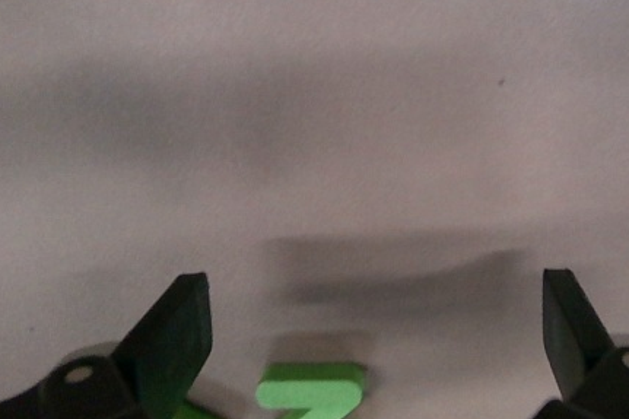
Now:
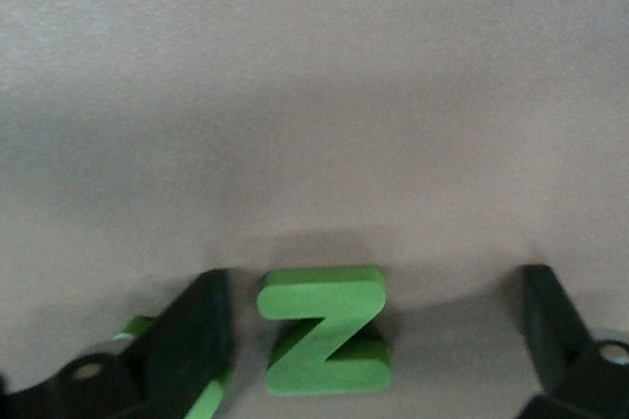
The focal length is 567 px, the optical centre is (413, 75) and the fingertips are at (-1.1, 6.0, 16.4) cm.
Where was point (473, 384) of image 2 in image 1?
out of view
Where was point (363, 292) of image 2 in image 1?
[343, 390]
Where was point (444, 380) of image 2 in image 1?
out of view
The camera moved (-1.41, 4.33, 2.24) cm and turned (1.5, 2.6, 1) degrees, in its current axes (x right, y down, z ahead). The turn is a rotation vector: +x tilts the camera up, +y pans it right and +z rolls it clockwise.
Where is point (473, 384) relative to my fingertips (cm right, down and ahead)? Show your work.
In image 1: out of view, so can't triangulate
Depth ≈ 14.9 cm
Right of the camera = (x - centre x) * depth / focal length = (473 - 413) * 14.9 / 567 = 1.6 cm
Down from the camera = (y - centre y) * depth / focal length = (384 - 75) * 14.9 / 567 = 8.1 cm
From the fingertips = (right, down, depth) - fingertips = (1.6, 8.1, 14.9) - (-1.1, 6.0, 16.4) = (2.7, 2.1, -1.5) cm
Between the fingers? no
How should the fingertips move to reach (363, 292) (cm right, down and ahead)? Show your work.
In image 1: (343, 390)
Lens distortion: small
Without the rotation = (343, 390) rotated by (-1.5, -2.6, -1) degrees = (321, 413)
Disparity in y = 413 - 292 = 121 px
Pixels from centre = 413 - 75 = 338 px
Depth = (focal length * move down - pixels from centre * move ahead) / disparity = (567 * 4.33 - 338 * 2.24) / 121 = (2455.11 - 757.12) / 121 = 1697.99 / 121 = 14.0 cm
Right of the camera = (x - centre x) * depth / focal length = (363 - 413) * 14.0 / 567 = -1.2 cm
Down from the camera = (y - centre y) * depth / focal length = (292 - 75) * 14.0 / 567 = 5.4 cm
From the fingertips = (right, down, depth) - fingertips = (-1.2, 5.4, 14.0) - (-1.1, 6.0, 16.4) = (-0.1, -0.6, -2.4) cm
Between the fingers? yes
